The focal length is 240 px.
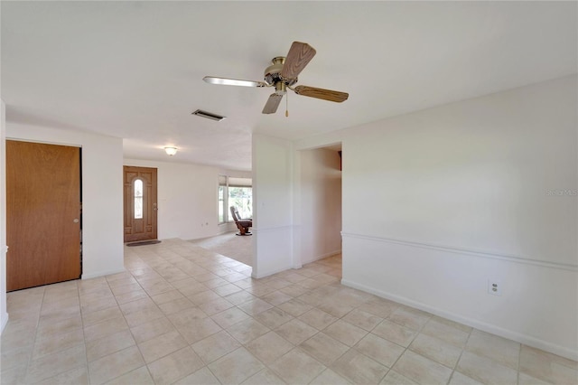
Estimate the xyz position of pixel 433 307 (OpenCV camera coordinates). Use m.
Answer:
(1.65, 1.31, 2.69)

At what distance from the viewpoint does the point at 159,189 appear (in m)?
6.88

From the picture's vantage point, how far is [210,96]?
2344 millimetres

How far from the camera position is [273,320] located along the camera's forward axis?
2551 millimetres

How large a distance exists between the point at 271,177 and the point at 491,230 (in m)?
2.95

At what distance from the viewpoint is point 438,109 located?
2645 mm

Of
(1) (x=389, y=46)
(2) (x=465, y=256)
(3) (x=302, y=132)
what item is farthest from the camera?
(3) (x=302, y=132)

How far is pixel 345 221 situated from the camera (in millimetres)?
3561

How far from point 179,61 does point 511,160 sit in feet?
9.90

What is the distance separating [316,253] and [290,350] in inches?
113

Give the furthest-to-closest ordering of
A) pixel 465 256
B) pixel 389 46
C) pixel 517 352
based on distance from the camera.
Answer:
pixel 465 256, pixel 517 352, pixel 389 46

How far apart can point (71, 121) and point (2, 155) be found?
0.88 m

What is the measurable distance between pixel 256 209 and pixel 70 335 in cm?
248

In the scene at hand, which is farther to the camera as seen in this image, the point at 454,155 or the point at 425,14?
the point at 454,155

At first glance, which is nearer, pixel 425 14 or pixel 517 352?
pixel 425 14

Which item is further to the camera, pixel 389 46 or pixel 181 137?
pixel 181 137

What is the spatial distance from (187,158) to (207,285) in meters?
3.94

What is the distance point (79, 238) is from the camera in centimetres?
378

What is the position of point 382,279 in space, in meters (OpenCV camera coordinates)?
(1.25, 1.16, 3.15)

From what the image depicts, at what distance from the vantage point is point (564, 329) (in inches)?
78.6

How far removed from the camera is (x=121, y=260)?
412 centimetres

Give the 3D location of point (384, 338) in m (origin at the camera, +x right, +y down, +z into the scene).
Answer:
(0.90, 1.38, 2.23)

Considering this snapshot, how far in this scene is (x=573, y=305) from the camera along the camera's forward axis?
6.49ft
